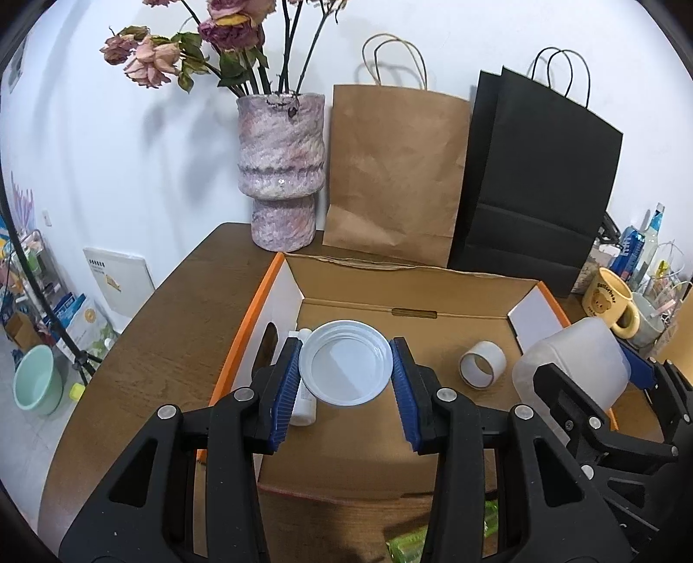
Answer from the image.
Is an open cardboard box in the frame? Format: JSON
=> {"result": true}
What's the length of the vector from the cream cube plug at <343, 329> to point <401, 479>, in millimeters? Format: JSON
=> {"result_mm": null}
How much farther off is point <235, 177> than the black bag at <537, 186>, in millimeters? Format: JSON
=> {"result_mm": 169}
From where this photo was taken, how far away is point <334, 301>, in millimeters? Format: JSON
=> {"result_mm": 319}
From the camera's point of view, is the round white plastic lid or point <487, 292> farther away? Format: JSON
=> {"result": "point <487, 292>"}
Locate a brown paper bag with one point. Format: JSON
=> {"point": [394, 173]}
